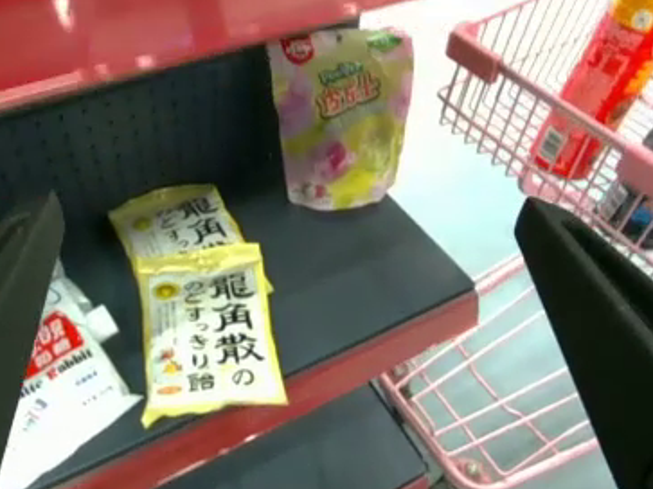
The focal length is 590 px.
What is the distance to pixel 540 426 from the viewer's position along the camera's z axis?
1.130m

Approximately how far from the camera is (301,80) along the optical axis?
0.644 m

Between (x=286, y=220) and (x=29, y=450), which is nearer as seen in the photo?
(x=29, y=450)

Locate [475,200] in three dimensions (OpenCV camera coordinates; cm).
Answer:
(37.6, -11.1, 157.4)

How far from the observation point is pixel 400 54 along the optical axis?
67.6 centimetres

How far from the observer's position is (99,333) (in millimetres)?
550

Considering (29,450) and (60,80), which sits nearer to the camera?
(60,80)

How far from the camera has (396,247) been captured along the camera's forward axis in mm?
702

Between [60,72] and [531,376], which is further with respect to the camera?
[531,376]

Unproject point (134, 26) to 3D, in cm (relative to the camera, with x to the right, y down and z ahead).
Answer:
(-7.8, -8.9, 23.1)

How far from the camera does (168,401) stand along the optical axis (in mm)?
511

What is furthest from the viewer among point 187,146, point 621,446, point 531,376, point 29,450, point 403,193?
point 403,193

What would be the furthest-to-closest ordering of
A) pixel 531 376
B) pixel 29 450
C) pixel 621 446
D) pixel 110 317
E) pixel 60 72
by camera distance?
pixel 531 376, pixel 110 317, pixel 29 450, pixel 60 72, pixel 621 446

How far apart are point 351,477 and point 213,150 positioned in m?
0.535

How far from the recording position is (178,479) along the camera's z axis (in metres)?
0.865

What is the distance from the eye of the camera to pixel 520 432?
1113 millimetres

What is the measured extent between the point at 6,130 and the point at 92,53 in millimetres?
399

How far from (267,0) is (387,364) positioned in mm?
458

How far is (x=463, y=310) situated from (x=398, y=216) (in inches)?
5.43

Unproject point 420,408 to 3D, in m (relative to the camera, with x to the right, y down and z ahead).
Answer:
(0.167, 0.303, 1.111)

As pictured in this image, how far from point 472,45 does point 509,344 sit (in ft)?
2.641

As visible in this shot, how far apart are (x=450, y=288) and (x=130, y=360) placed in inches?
13.74

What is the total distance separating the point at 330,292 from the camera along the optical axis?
64.6 centimetres
